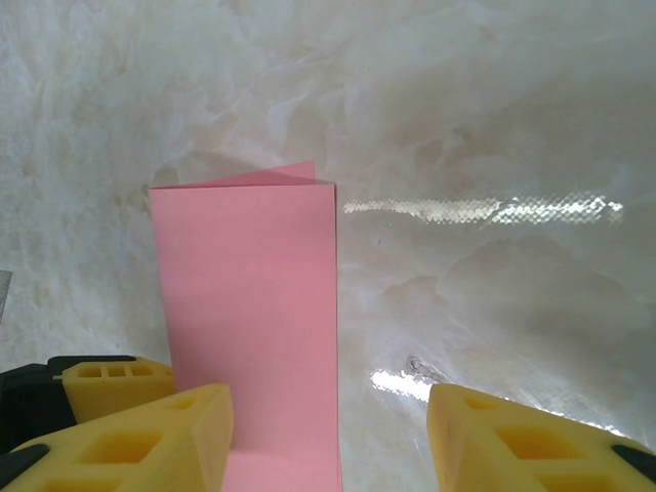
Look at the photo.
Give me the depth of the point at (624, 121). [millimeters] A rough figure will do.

Close to 90 millimeters.

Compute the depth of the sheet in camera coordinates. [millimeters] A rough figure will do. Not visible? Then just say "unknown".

175 millimeters or so.

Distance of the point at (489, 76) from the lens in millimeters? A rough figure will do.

About 107 millimeters from the camera.

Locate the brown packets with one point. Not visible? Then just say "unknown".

unknown

